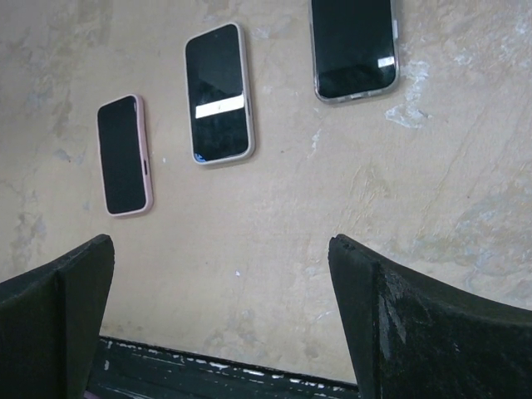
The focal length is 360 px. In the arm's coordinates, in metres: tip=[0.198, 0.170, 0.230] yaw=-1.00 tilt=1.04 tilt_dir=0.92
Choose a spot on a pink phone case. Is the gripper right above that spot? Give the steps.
Pink phone case: at (144, 209)
Going straight down, the gripper lands at: (342, 231)
Gap right in the picture ≈ -0.238 m
Gap up in the picture ≈ 0.025 m
Picture right, in the arm's axes = (cos(yaw), sin(yaw)) = (cos(-1.00), sin(-1.00)) = (0.540, -0.841)
Picture up, in the arm's axes = (-sin(yaw), cos(yaw)) = (0.841, 0.540)
Move = gap right × picture right + gap up × picture up = -0.238 × (0.540, -0.841) + 0.025 × (0.841, 0.540) = (-0.107, 0.214) m
New position = tip + move = (0.198, 0.170) + (-0.107, 0.214) = (0.091, 0.384) m
Distance to move = √((-0.107)² + 0.214²) = 0.239 m
Lined up (within 0.02 m)? 0.239 ≥ 0.02, so no
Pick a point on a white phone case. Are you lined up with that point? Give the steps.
White phone case: at (246, 154)
Going straight down, the gripper lands at: (342, 231)
Gap right in the picture ≈ -0.093 m
Gap up in the picture ≈ 0.080 m
Picture right, in the arm's axes = (cos(yaw), sin(yaw)) = (cos(-1.00), sin(-1.00)) = (0.540, -0.841)
Picture up, in the arm's axes = (-sin(yaw), cos(yaw)) = (0.841, 0.540)
Move = gap right × picture right + gap up × picture up = -0.093 × (0.540, -0.841) + 0.080 × (0.841, 0.540) = (0.017, 0.121) m
New position = tip + move = (0.198, 0.170) + (0.017, 0.121) = (0.215, 0.291) m
Distance to move = √(0.017² + 0.121²) = 0.122 m
Lined up (within 0.02 m)? 0.122 ≥ 0.02, so no
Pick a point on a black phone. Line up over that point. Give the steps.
Black phone: at (354, 24)
Going straight down, the gripper lands at: (342, 231)
Gap right in the picture ≈ 0.018 m
Gap up in the picture ≈ 0.191 m
Picture right, in the arm's axes = (cos(yaw), sin(yaw)) = (cos(-1.00), sin(-1.00)) = (0.540, -0.841)
Picture up, in the arm's axes = (-sin(yaw), cos(yaw)) = (0.841, 0.540)
Move = gap right × picture right + gap up × picture up = 0.018 × (0.540, -0.841) + 0.191 × (0.841, 0.540) = (0.170, 0.088) m
New position = tip + move = (0.198, 0.170) + (0.170, 0.088) = (0.368, 0.258) m
Distance to move = √(0.170² + 0.088²) = 0.191 m
Lined up to begin with (within 0.02 m)? 0.191 ≥ 0.02, so no
